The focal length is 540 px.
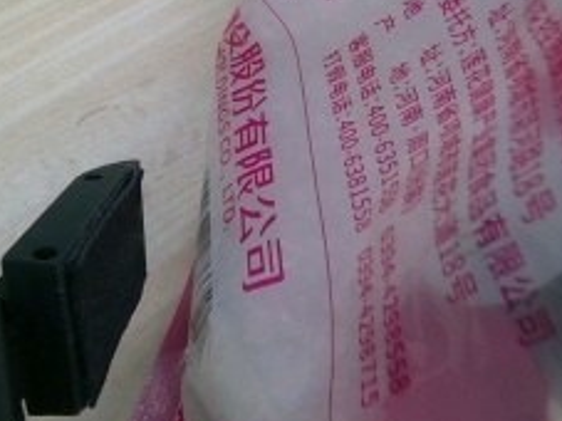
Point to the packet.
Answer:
[439,152]

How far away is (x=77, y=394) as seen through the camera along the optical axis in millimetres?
67

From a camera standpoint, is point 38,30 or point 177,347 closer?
point 177,347

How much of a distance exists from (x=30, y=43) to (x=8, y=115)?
0.025 meters

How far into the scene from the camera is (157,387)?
0.112m

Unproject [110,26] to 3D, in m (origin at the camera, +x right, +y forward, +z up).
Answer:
(-0.051, 0.158, 0.055)

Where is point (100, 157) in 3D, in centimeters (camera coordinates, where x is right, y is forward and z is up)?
(-4.7, 13.8, 1.4)

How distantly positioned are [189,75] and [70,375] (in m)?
0.110

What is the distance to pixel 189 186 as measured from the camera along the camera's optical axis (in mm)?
141

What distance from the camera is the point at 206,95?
156 millimetres

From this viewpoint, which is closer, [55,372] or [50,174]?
[55,372]

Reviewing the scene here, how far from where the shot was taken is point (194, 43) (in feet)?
0.540

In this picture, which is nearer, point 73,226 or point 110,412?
point 73,226

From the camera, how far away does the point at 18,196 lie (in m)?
0.127

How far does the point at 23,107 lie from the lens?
0.138m

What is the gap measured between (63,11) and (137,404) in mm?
115

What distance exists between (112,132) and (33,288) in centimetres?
8.3

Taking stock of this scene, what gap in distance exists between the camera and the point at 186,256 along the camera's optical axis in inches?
5.22
